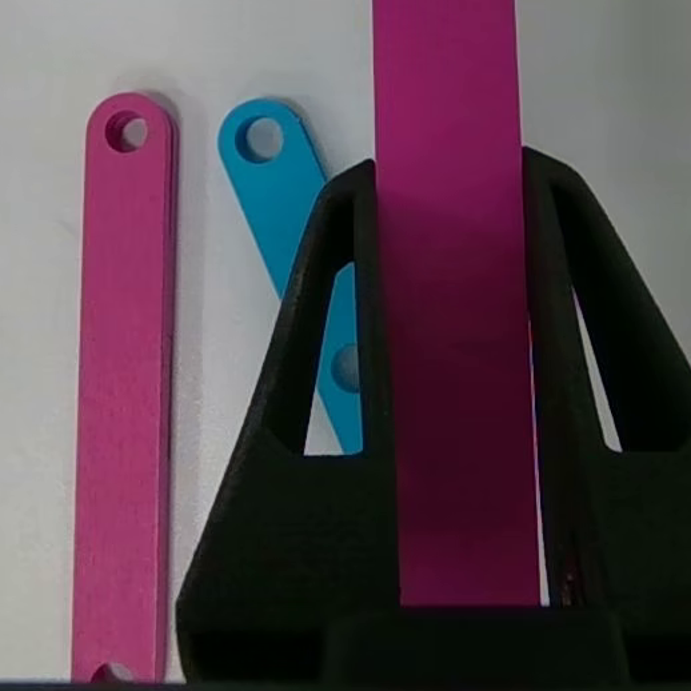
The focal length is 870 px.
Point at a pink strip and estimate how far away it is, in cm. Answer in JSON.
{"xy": [447, 98], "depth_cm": 12.1}
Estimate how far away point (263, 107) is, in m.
0.18
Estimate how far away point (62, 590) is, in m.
0.18
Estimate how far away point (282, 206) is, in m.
0.18
